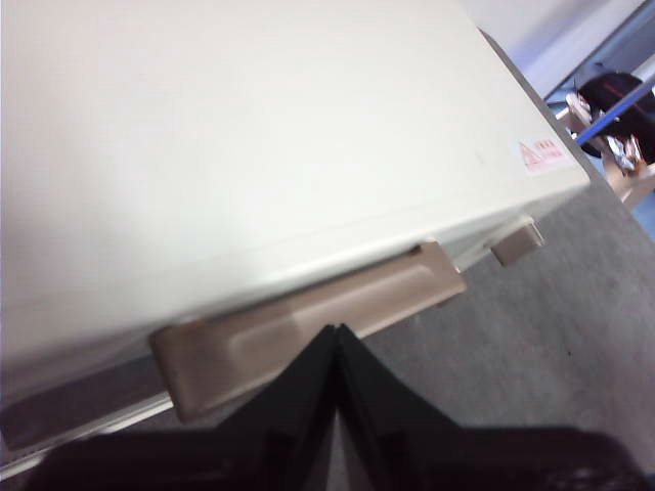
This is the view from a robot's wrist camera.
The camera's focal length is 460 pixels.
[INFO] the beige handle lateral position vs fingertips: 11 mm left
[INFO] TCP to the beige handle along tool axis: 44 mm
